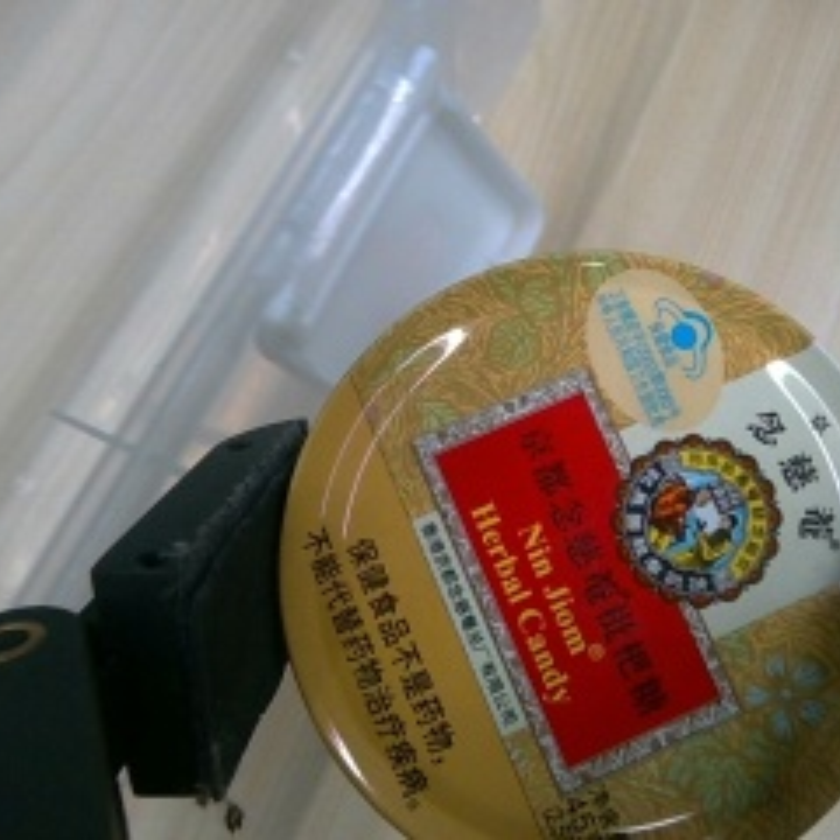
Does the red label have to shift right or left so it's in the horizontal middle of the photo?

left

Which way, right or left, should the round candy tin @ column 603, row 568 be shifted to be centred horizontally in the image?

left

